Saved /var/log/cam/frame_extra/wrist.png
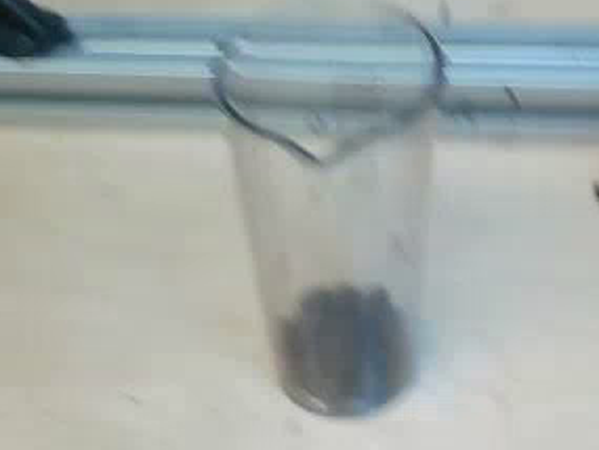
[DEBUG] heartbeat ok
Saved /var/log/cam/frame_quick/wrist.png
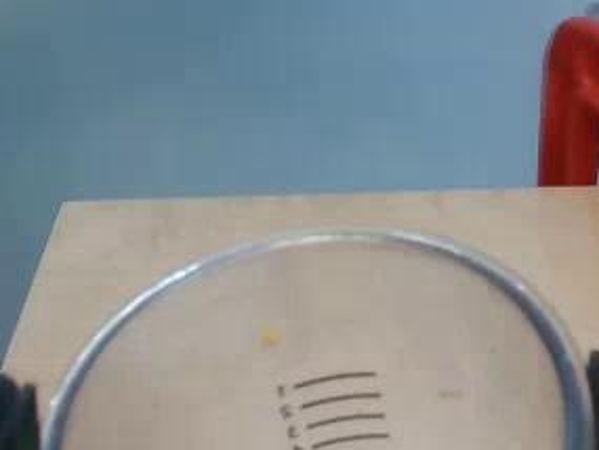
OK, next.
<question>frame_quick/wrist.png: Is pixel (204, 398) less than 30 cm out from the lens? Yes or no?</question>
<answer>Yes</answer>
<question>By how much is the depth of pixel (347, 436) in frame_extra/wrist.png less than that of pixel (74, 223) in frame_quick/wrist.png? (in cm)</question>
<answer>29.5</answer>
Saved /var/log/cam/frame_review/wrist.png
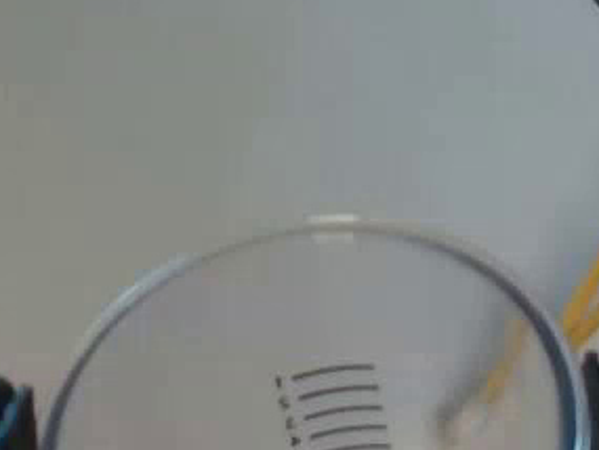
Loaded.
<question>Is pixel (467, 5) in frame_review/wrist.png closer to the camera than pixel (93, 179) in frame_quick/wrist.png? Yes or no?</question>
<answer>Yes</answer>
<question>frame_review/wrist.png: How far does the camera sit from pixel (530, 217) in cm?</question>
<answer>89.4</answer>
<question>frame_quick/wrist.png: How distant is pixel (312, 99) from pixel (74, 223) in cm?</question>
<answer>56.2</answer>
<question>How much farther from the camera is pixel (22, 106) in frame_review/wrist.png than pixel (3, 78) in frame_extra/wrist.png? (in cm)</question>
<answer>35.6</answer>
